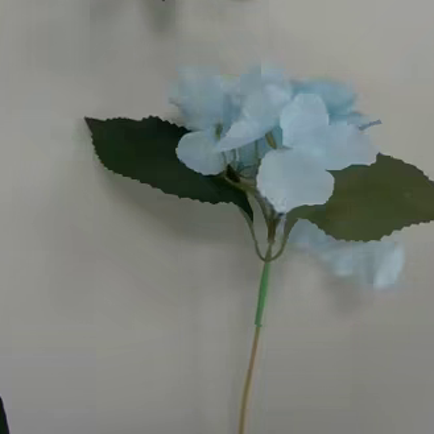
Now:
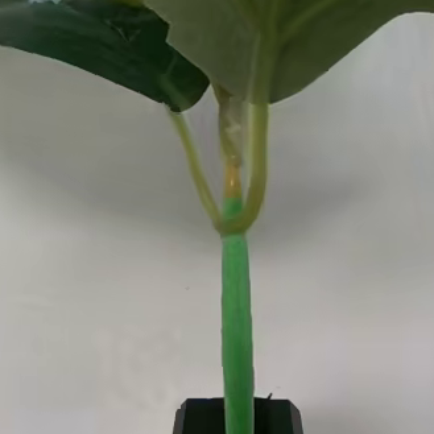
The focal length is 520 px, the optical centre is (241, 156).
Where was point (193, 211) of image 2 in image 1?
[182, 211]
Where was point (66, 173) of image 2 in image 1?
[127, 188]
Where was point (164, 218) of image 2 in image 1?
[170, 213]
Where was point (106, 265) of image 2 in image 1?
[144, 234]
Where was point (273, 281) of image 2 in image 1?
[214, 245]
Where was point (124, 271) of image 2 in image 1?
[152, 237]
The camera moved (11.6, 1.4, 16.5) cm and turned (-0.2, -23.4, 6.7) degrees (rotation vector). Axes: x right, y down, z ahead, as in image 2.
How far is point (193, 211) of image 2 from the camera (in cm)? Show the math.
Same point in image 1: (182, 211)
Lens distortion: small
Corrected for the turn = (182, 211) rotated by (0.2, 23.4, -6.7) degrees = (406, 205)
Parallax in x = 406 - 193 = 213 px
Pixels from centre = 406 - 241 = 165 px
Depth = (focal length * move right - pixels from centre * move ahead) / parallax = (520 * 11.6 - 165 * 16.5) / 213 = (6032 - 2722.5) / 213 = 3309.5 / 213 = 15.5 cm
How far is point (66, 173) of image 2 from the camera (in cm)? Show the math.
Same point in image 1: (127, 188)
Lens distortion: small
Corrected for the turn = (127, 188) rotated by (0.2, 23.4, -6.7) degrees = (346, 187)
Parallax in x = 346 - 66 = 280 px
Pixels from centre = 346 - 241 = 105 px
Depth = (focal length * move right - pixels from centre * move ahead) / parallax = (520 * 11.6 - 105 * 16.5) / 280 = (6032 - 1732.5) / 280 = 4299.5 / 280 = 15.4 cm
